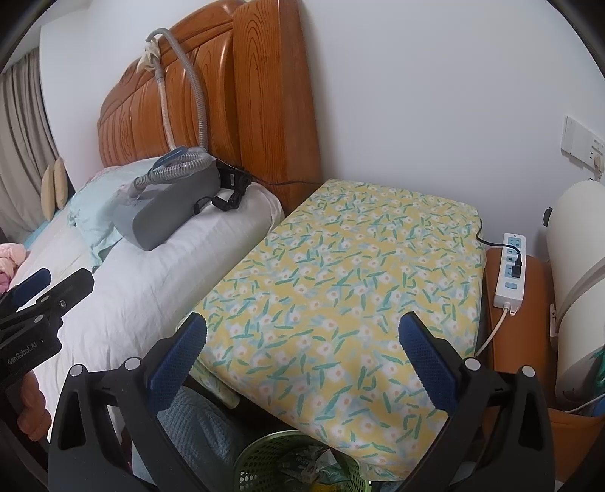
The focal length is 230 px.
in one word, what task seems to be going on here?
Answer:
unclear
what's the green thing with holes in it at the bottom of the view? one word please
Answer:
basket
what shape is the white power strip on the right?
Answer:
a long, narrow rectangle
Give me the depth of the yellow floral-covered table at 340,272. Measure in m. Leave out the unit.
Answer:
0.357
